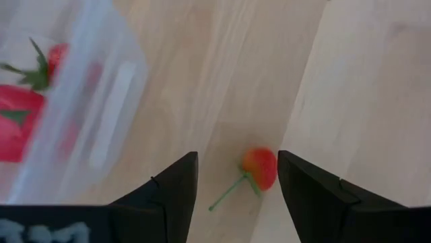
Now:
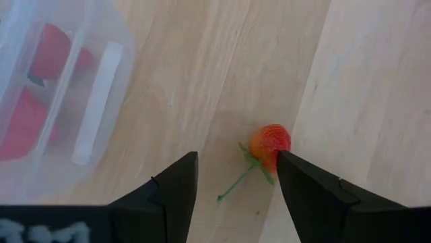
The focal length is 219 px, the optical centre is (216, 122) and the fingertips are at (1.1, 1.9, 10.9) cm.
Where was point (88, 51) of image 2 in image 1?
[103, 67]
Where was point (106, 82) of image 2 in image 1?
[120, 95]
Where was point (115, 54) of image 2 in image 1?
[128, 72]
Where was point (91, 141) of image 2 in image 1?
[105, 147]
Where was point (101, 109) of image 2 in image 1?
[115, 119]
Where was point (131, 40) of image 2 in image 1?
[143, 60]
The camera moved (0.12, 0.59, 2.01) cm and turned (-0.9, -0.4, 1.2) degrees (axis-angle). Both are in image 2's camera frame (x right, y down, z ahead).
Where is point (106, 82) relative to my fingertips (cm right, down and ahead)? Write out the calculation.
In image 1: (120, 95)
Lens distortion: small
Corrected for the turn = (120, 95) rotated by (0.9, 0.4, -1.2) degrees = (121, 94)
Parallax in x = 121 - 106 = 15 px
Pixels from centre = 121 - 216 = -95 px
Depth = (focal length * move right - pixels from centre * move ahead) / parallax = (219 * 0.12 - (-95) * 2.01) / 15 = (26.28 - (-190.95)) / 15 = 217.23 / 15 = 14.5 cm
Right of the camera = (x - centre x) * depth / focal length = (106 - 216) * 14.5 / 219 = -7.3 cm
Down from the camera = (y - centre y) * depth / focal length = (82 - 122) * 14.5 / 219 = -2.6 cm
From the fingertips = (right, down, depth) - fingertips = (-7.3, -2.6, 14.5) - (1.1, 1.9, 10.9) = (-8.4, -4.5, 3.6) cm
Between the fingers? no
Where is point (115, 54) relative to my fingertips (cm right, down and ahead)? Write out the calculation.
In image 1: (128, 72)
Lens distortion: small
Corrected for the turn = (128, 72) rotated by (0.9, 0.4, -1.2) degrees = (128, 70)
Parallax in y = 70 - 54 = 16 px
Pixels from centre = 70 - 122 = -52 px
Depth = (focal length * move down - pixels from centre * move ahead) / parallax = (219 * 0.59 - (-52) * 2.01) / 16 = (129.21 - (-104.52)) / 16 = 233.73 / 16 = 14.6 cm
Right of the camera = (x - centre x) * depth / focal length = (115 - 216) * 14.6 / 219 = -6.7 cm
Down from the camera = (y - centre y) * depth / focal length = (54 - 122) * 14.6 / 219 = -4.5 cm
From the fingertips = (right, down, depth) - fingertips = (-6.7, -4.5, 14.6) - (1.1, 1.9, 10.9) = (-7.8, -6.4, 3.7) cm
Between the fingers? no
